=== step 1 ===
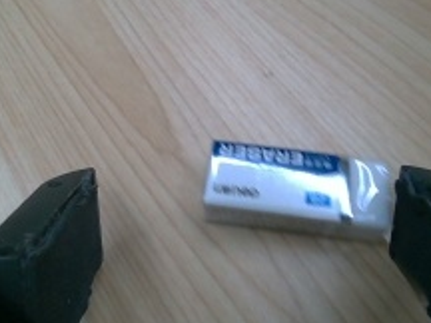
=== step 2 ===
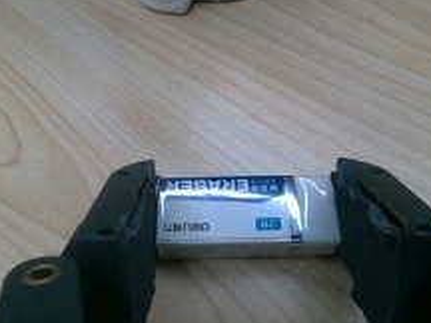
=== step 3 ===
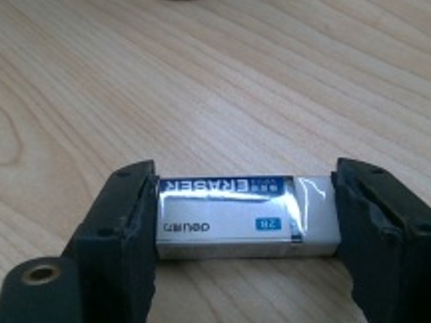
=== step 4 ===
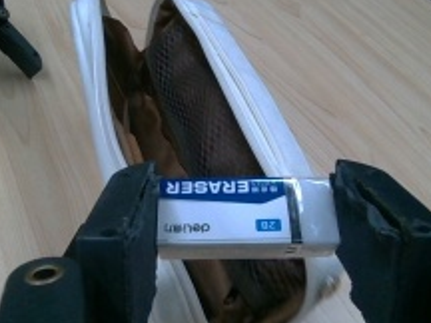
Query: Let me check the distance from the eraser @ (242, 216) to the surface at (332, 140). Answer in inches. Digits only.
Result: 10.7
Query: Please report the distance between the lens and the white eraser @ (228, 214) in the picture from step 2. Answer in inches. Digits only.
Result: 3.5
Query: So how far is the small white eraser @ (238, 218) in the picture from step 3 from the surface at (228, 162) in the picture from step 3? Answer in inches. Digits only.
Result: 1.4
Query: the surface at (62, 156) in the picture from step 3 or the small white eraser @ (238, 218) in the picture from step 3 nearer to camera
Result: small white eraser @ (238, 218) in the picture from step 3
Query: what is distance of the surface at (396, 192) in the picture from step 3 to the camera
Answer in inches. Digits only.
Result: 3.1
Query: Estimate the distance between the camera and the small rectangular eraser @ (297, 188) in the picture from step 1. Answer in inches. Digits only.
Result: 4.1
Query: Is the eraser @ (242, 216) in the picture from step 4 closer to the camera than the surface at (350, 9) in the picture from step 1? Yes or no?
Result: Yes
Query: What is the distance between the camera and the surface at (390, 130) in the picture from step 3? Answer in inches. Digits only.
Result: 5.1
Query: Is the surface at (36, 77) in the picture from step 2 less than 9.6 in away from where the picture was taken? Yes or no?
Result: Yes
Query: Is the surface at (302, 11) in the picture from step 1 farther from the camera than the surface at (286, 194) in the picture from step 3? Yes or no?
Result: Yes
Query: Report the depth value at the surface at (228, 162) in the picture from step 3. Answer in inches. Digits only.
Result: 4.8
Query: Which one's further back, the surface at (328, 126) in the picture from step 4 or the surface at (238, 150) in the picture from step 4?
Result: surface at (328, 126) in the picture from step 4
